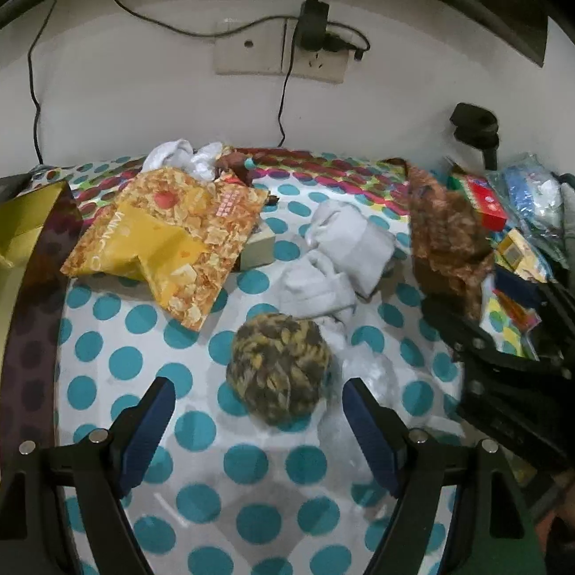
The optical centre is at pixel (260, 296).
Estimate the offset from the camera to the camouflage ball in centimeters, expressed along x forward, y left, z up.
Answer: (11.9, -1.0, -2.4)
